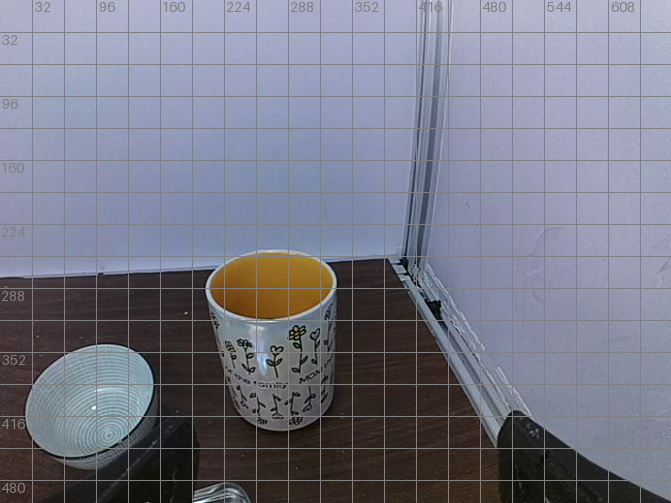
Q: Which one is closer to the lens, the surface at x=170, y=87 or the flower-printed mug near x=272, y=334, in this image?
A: The flower-printed mug near x=272, y=334.
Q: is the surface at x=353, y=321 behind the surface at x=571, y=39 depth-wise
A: Yes.
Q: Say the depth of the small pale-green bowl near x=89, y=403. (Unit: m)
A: 0.23 metres.
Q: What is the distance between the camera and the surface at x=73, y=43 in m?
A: 0.32 metres.
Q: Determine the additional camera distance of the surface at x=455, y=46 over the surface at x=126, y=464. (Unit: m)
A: 0.31 metres.
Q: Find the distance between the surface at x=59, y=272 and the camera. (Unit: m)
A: 0.45 metres.
